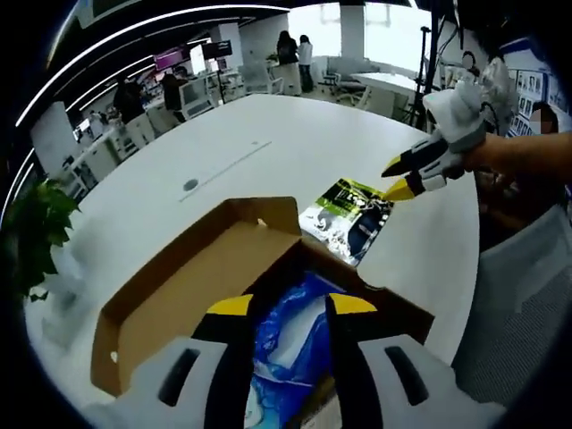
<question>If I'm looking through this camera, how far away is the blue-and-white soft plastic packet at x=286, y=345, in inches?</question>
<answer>The depth is 5.4 in.</answer>
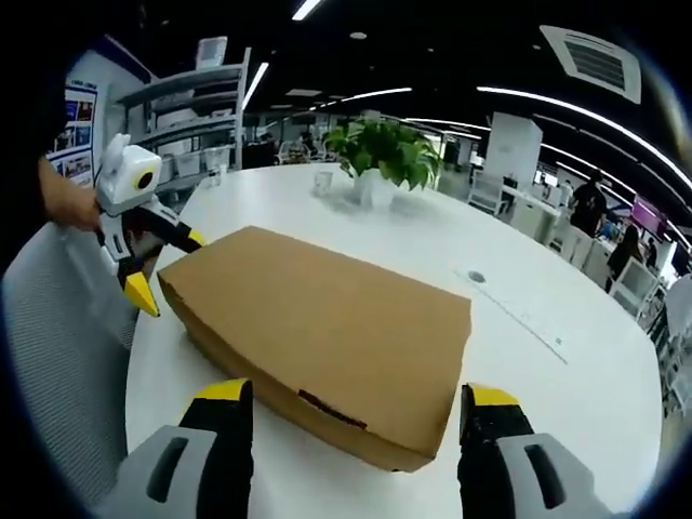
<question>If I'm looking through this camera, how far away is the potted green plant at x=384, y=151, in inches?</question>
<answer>The depth is 22.9 in.</answer>
